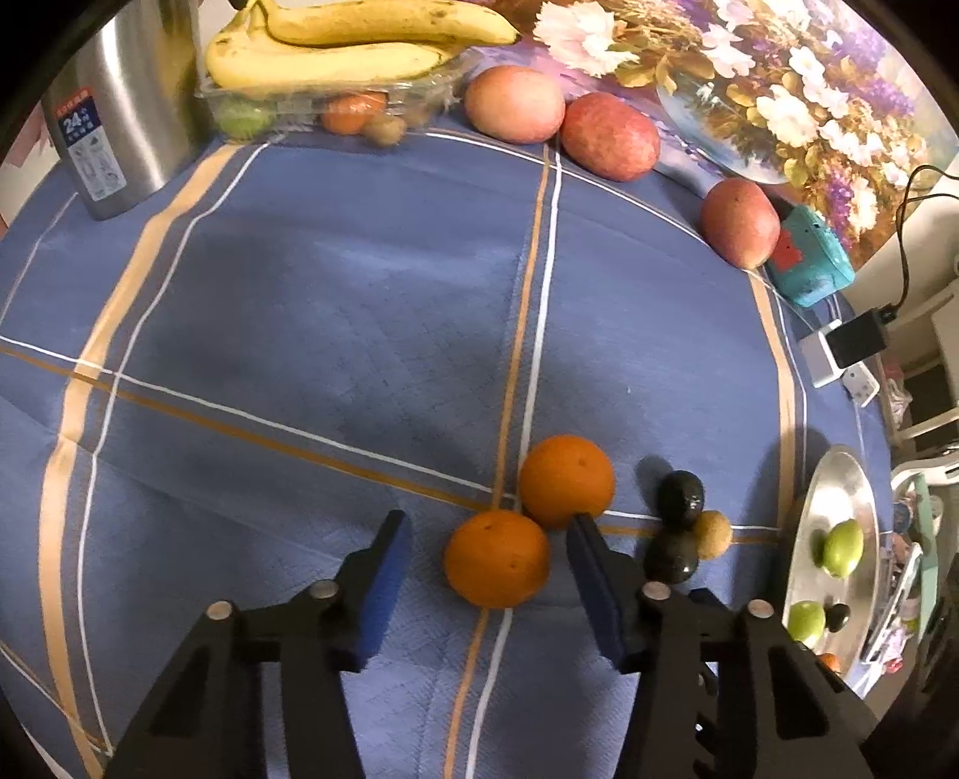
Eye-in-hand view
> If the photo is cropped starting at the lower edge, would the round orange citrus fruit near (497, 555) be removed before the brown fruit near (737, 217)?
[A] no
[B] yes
[B]
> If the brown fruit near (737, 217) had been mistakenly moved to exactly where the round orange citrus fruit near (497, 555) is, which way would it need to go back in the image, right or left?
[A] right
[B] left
[A]
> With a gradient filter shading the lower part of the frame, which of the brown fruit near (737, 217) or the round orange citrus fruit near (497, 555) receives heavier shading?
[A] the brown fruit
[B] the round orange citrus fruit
[B]
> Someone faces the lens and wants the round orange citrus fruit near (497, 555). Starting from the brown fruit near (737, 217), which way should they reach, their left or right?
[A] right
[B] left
[A]
